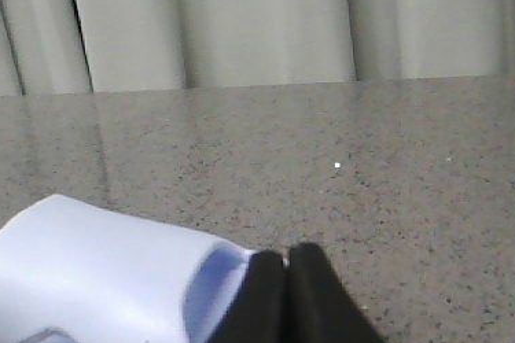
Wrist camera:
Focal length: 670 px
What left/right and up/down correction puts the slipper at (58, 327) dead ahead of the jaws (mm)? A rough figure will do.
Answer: left 78 / down 78
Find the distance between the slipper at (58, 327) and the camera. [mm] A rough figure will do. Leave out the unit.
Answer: 231
